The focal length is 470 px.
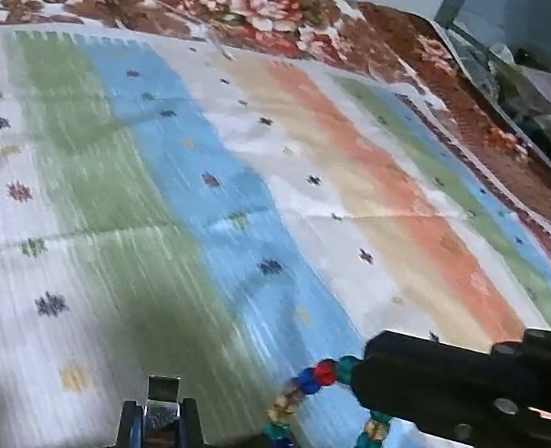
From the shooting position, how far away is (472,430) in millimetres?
116

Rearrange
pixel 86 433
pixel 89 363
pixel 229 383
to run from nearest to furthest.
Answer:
1. pixel 86 433
2. pixel 89 363
3. pixel 229 383

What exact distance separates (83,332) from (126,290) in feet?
0.169

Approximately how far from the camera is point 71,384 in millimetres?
253

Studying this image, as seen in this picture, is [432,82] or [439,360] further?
[432,82]

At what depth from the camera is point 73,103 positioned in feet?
1.575

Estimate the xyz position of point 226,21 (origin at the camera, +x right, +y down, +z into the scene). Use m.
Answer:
(-0.080, -0.425, 0.920)

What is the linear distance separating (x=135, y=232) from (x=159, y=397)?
10.88 inches

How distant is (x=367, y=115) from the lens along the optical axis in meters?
0.858

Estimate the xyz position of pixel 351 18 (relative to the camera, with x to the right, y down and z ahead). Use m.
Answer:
(0.222, -0.534, 1.140)

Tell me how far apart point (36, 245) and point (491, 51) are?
1637 millimetres

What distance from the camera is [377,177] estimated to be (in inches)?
26.10

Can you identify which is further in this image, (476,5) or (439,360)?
(476,5)

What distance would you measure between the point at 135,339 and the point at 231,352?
0.233ft

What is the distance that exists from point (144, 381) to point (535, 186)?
1.076 metres

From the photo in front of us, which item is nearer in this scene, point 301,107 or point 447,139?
point 301,107

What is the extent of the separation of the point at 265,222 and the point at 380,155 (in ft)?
1.128

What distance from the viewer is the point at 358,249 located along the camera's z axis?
1.653ft

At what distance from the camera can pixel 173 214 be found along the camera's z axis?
1.353ft

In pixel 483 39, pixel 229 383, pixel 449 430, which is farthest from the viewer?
pixel 483 39

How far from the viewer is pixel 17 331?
0.260m

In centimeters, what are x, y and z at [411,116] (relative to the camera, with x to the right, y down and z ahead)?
(31.4, -24.5, 101.7)

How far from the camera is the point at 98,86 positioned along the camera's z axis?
529mm
